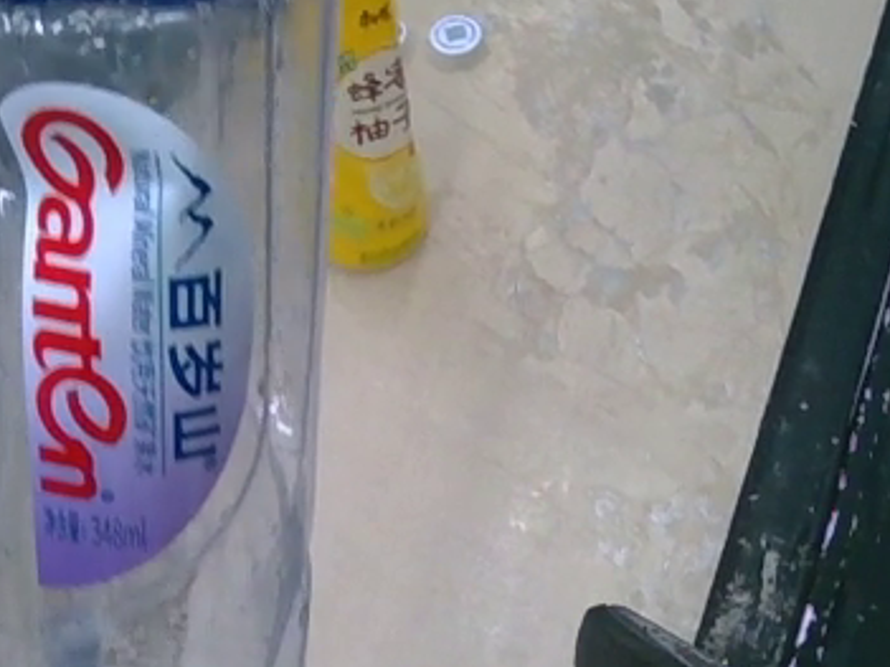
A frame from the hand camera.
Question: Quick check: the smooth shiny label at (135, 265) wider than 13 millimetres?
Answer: Yes

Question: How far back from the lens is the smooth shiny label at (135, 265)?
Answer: Approx. 132 millimetres

